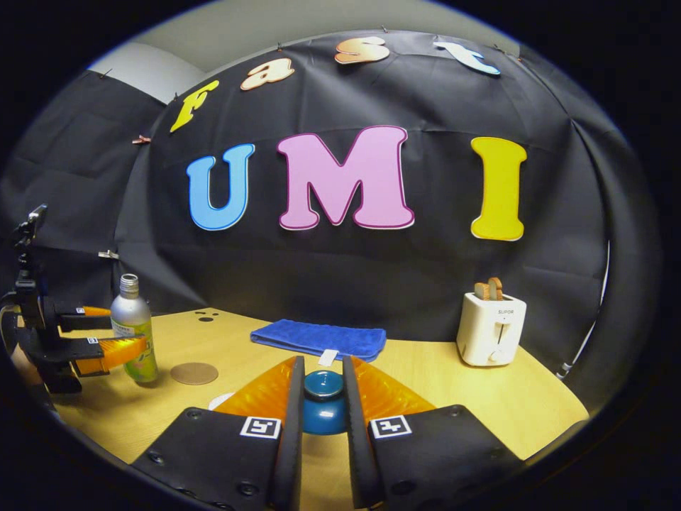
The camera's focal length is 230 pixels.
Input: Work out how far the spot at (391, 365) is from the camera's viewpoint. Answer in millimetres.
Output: 485
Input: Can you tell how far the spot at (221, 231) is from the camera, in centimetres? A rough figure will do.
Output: 80
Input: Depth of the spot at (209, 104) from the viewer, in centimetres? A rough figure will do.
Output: 88
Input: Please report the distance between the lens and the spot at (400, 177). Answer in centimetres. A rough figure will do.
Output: 58
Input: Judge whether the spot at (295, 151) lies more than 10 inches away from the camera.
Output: yes
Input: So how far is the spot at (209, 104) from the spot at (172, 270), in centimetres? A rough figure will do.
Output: 109
